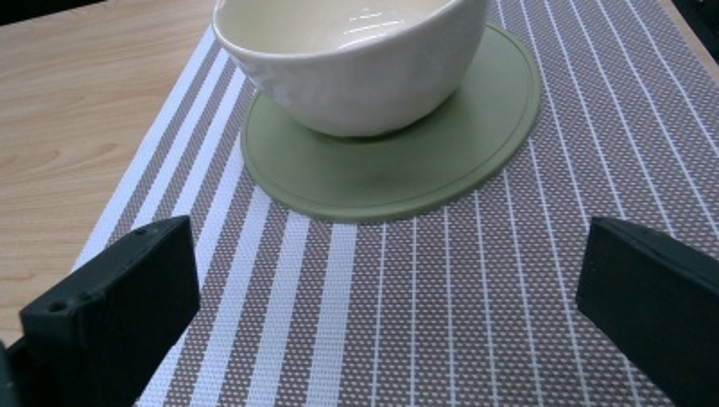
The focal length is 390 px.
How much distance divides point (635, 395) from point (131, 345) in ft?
0.43

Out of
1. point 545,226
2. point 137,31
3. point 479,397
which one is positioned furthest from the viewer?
point 137,31

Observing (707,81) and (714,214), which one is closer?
(714,214)

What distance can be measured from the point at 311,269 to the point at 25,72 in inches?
15.64

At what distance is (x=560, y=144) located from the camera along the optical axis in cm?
16.9

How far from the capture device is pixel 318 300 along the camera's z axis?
0.505ft

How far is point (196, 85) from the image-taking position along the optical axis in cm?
27.5

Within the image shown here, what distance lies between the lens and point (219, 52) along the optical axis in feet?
0.97

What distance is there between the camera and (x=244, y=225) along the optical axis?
186 millimetres

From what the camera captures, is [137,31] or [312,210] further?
[137,31]

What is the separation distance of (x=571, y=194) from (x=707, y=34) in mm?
1330

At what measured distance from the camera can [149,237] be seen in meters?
0.08

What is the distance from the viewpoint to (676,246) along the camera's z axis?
0.232 ft

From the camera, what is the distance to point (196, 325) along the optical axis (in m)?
0.16

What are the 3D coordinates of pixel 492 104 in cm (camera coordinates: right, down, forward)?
(6.3, -4.7, 18.7)

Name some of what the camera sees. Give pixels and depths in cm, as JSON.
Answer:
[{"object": "round green coaster", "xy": [397, 164], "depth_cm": 18.0}, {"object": "striped grey placemat", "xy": [424, 320], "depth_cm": 13.9}, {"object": "cream bowl", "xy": [352, 51], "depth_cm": 12.5}]

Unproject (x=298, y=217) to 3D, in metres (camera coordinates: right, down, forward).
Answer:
(-0.028, 0.007, 0.181)

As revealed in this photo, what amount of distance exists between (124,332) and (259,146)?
156 mm
